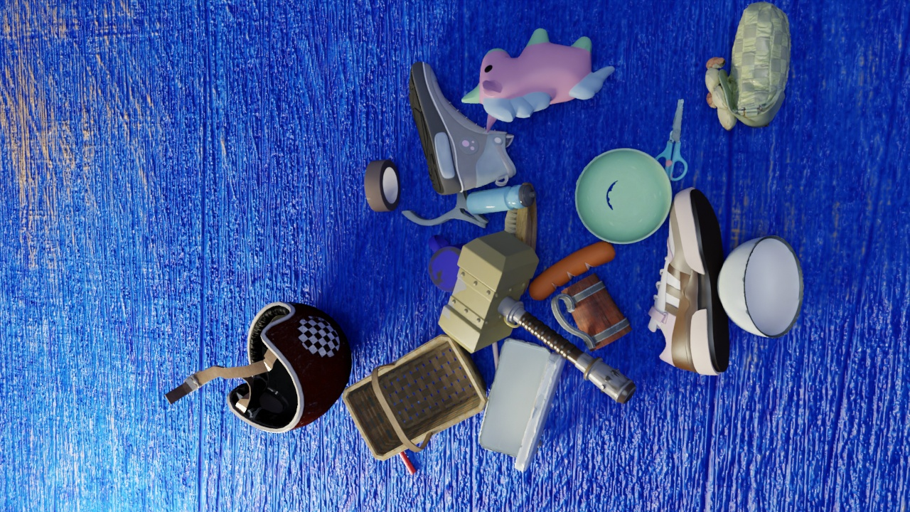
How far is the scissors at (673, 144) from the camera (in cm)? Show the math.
Edges: (677, 101), (682, 179)
True span across the line of sight ≈ 12.8 cm
Span in the image = sqrt((682 - 677)^2 + (179 - 101)^2) = 78 px
Focal length ≈ 650 px
Distance = focal length * true span / span in the image = 650 * 12.8 / 78 = 106.7 cm
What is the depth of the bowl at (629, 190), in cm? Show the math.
Edges: (574, 196), (672, 196)
True span across the line of sight ≈ 15.9 cm
Span in the image = 672 - 574 = 98 px
Distance = focal length * true span / span in the image = 650 * 15.9 / 98 = 105.5 cm
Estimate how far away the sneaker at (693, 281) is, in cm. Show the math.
Edges: (689, 187), (689, 370)
True span across the line of sight ≈ 29.4 cm
Span in the image = 370 - 187 = 183 px
Distance = focal length * true span / span in the image = 650 * 29.4 / 183 = 104.4 cm
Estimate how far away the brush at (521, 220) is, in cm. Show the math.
Edges: (527, 182), (527, 245)
True span across the line of sight ≈ 11.0 cm
Span in the image = 245 - 182 = 63 px
Distance = focal length * true span / span in the image = 650 * 11.0 / 63 = 113.5 cm
